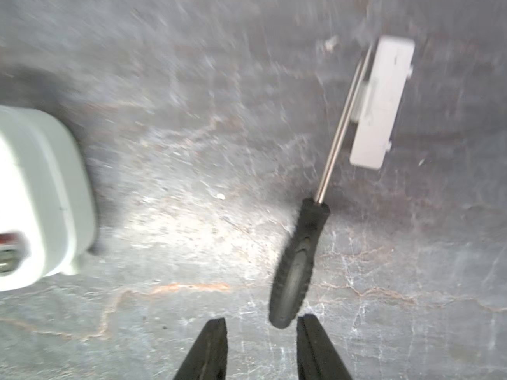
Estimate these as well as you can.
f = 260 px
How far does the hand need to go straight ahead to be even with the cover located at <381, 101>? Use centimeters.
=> 7.5 centimeters.
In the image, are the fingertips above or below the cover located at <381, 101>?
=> Below.
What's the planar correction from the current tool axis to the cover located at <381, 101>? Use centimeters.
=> 5.9 centimeters to the right; 6.6 centimeters up.
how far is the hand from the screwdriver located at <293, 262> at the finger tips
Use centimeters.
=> 5.9 centimeters.
